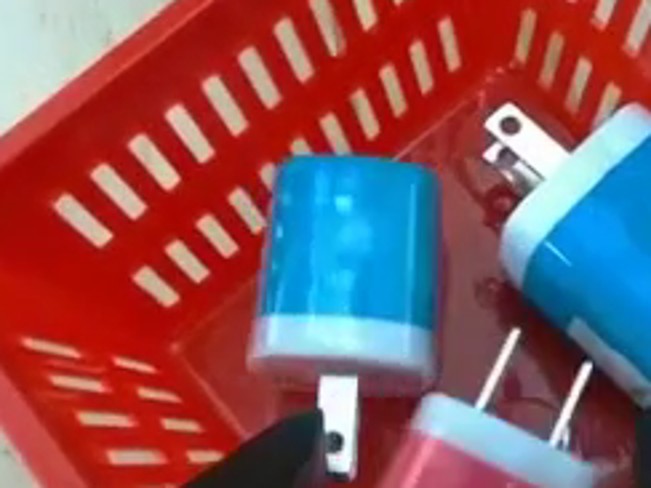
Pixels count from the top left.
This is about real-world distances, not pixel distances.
1. How far do you reckon point column 33, row 430 is from point column 382, row 318?
About 2.0 inches.
2. How far do you reckon point column 278, row 238 is from point column 454, row 33?
About 2.0 inches.
3. How far do you reckon point column 174, row 300 is from point column 12, row 113?
About 2.5 inches.
4. Is it point column 382, row 318 or point column 454, row 33 that's farther from the camera?
Point column 454, row 33 is the farther one.
5. For this photo, is point column 12, row 113 or point column 174, row 300 closer to the camera?
Looks like point column 174, row 300.
6. For this image, determine the depth of point column 33, row 430.
Roughly 4.1 inches.
7. What depth would a depth sensor at the camera report for point column 278, row 238?
It's about 5.4 inches away.
8. Depth to point column 190, row 297, please.
The depth is 6.2 inches.
